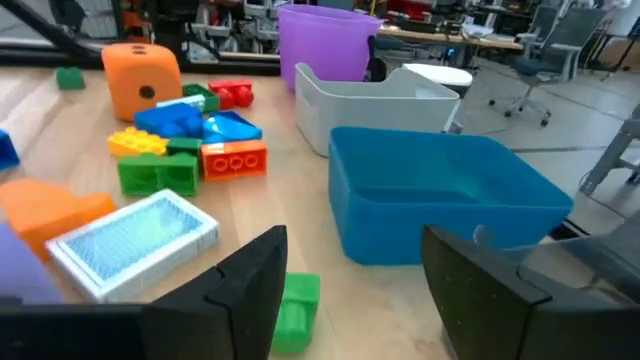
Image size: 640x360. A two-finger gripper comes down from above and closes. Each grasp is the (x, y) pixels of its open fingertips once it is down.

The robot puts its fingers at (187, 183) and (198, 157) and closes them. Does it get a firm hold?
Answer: No

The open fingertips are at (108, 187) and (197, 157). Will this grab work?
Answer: No

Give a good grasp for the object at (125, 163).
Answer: [[114, 169], [205, 173]]

